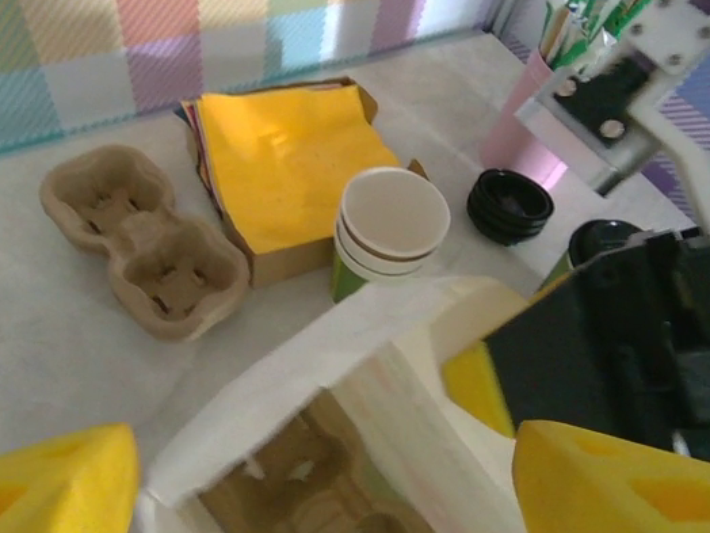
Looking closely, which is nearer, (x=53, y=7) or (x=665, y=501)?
(x=665, y=501)

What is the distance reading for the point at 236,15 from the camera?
0.607 metres

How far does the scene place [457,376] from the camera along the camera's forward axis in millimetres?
203

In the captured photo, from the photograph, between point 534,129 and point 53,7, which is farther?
point 53,7

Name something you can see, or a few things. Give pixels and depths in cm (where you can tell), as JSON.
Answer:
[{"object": "takeout coffee", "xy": [394, 213], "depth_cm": 42.3}, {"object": "spare cup carrier", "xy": [145, 242], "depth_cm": 45.7}, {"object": "brown cup carrier", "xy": [302, 494]}]

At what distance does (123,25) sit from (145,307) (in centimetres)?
31.6

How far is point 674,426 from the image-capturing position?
0.155 metres

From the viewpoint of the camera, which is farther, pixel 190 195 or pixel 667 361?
pixel 190 195

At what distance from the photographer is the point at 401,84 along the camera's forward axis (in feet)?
2.426

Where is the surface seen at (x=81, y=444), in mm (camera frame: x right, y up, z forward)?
(-42, -27, 79)

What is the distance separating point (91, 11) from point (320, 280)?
355mm

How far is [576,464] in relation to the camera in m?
0.075

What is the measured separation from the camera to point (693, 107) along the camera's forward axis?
2.344 feet

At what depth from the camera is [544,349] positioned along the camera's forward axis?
0.569 ft

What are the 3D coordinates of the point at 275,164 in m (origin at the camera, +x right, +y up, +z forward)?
(-0.085, 0.109, 0.564)

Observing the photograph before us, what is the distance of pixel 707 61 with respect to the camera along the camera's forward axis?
2.232 ft

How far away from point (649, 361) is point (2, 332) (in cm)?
48.9

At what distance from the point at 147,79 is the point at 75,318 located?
0.981 feet
